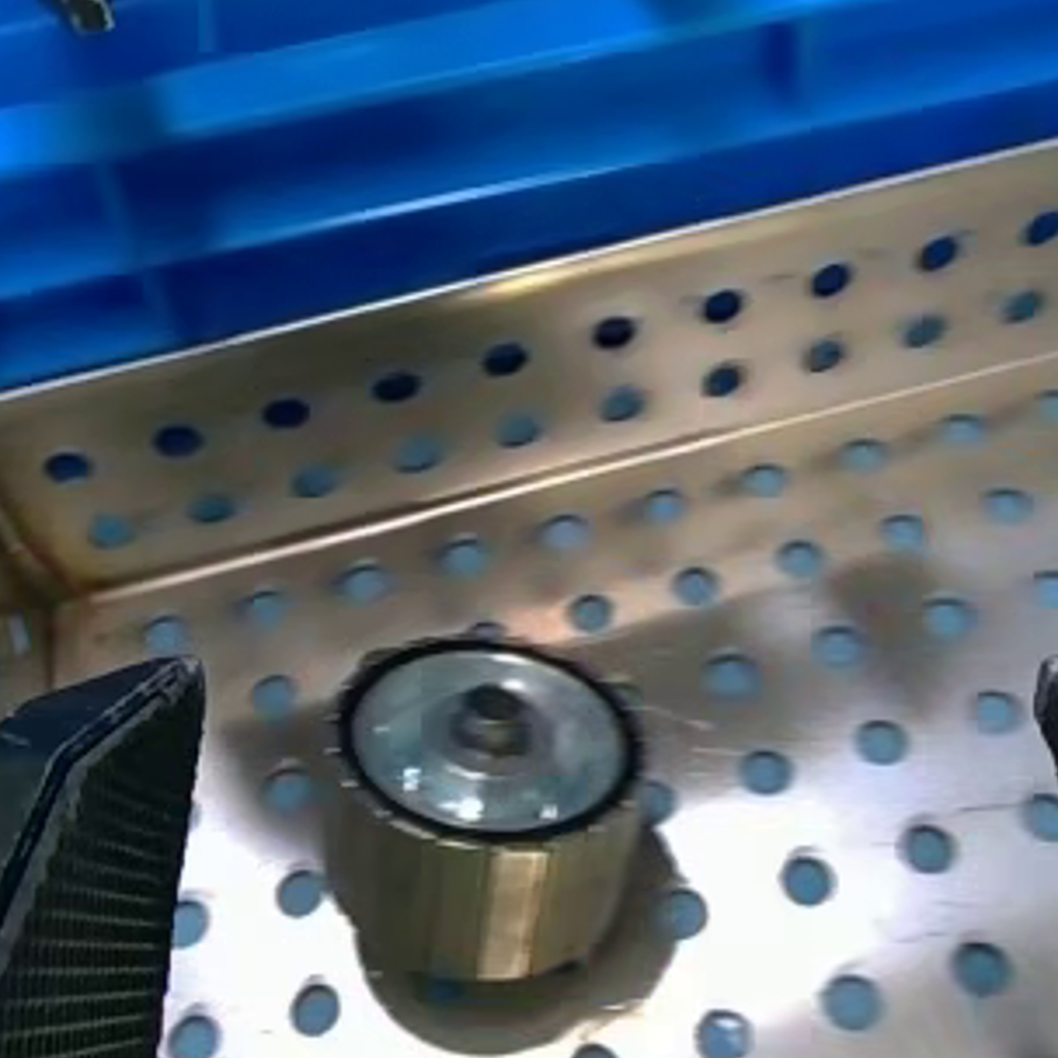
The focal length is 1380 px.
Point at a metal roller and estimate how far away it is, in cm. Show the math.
Pixel: (488, 816)
Opposite edges: (480, 980), (492, 642)
Apparent size = sqrt((492 - 480)^2 + (980 - 642)^2) = 338 px
Real size ≈ 3.7 cm
Depth = focal length * real size / apparent size = 1380 * 3.7 / 338 = 15.1 cm
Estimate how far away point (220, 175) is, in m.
0.174
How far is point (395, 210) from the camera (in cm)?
17.8
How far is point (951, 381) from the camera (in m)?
0.200
